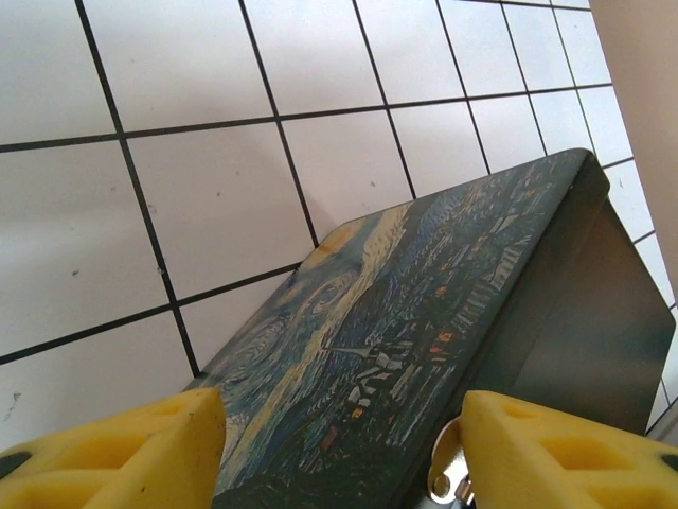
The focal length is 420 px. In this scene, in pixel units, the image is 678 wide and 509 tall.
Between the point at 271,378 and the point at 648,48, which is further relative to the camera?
the point at 648,48

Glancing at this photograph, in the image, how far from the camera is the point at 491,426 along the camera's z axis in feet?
0.256

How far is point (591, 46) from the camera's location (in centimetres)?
52.8

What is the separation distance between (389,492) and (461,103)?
36.8cm

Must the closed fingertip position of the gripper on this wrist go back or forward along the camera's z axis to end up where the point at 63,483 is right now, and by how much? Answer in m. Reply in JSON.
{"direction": "back", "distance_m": 0.036}

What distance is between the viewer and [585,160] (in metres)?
0.144

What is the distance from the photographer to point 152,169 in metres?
0.241

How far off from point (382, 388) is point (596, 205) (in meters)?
0.097

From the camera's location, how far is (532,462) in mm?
63

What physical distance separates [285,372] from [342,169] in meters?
0.184

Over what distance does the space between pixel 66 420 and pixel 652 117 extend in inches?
28.33

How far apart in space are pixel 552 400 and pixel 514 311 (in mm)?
32

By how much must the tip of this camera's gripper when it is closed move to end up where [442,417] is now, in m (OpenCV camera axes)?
(0.023, 0.003, 0.004)

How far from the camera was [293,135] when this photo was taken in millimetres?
292

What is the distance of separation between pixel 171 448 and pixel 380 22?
0.366 m

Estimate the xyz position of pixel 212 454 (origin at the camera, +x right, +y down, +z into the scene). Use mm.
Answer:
(-26, 41, 86)

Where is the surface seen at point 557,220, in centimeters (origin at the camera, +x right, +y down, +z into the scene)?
(6.9, -1.1, 13.0)

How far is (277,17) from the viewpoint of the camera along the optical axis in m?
0.298

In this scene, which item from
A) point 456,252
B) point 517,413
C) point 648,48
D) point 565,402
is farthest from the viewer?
point 648,48

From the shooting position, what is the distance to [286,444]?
12.5 cm

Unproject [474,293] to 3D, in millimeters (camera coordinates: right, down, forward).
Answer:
(41, 11, 124)

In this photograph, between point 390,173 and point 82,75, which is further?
point 390,173

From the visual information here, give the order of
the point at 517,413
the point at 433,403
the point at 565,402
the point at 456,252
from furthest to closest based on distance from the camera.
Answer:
the point at 456,252, the point at 565,402, the point at 433,403, the point at 517,413

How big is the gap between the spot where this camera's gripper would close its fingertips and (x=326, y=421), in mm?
31

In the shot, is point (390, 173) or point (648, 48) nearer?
point (390, 173)

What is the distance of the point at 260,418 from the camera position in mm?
148

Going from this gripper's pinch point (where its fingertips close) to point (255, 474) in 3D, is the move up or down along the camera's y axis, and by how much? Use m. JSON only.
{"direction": "down", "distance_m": 0.030}
